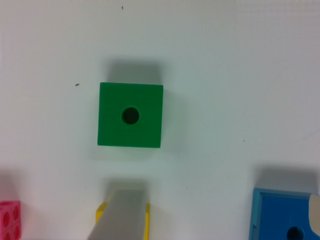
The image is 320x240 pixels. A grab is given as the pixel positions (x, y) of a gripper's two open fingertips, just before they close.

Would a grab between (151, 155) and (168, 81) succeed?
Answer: Yes

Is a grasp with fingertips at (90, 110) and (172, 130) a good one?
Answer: Yes

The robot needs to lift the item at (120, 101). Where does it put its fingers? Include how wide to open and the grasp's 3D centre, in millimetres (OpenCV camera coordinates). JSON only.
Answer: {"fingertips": [[91, 114], [173, 116]], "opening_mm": 82, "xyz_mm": [-28, -4, 310]}

